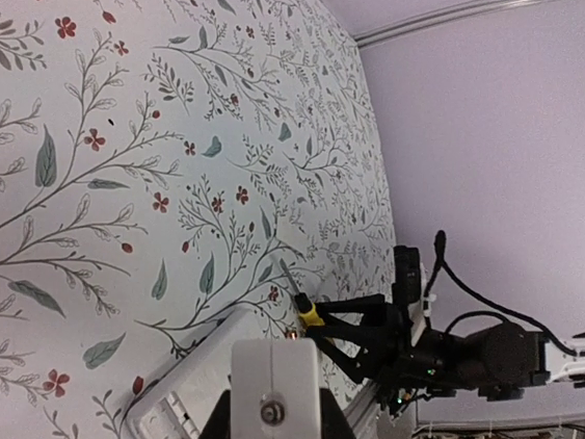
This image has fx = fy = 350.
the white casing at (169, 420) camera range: 184 millimeters
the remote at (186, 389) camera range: 195 millimeters
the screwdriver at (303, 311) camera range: 354 millimeters
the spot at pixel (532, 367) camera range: 263 millimeters
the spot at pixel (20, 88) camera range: 144 millimeters
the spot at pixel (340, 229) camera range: 490 millimeters
